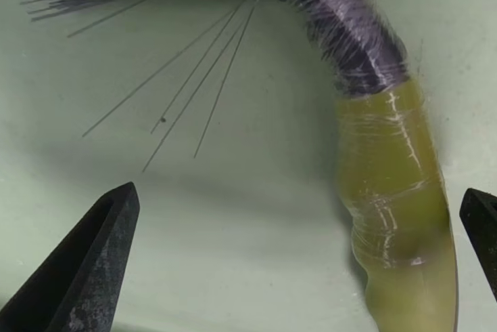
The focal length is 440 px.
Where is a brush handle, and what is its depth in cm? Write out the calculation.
Location: (390, 183)
Edges: (355, 257), (451, 234)
Size in the image = sqrt((451 - 355)**2 + (257 - 234)**2) = 99 px
Actual size ~ 2.8 cm
Distance from the camera = focal length * actual size / size in the image = 440 * 2.8 / 99 = 12.4 cm
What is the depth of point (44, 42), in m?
0.127
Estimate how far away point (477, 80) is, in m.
0.133
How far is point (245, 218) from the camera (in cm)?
14.9
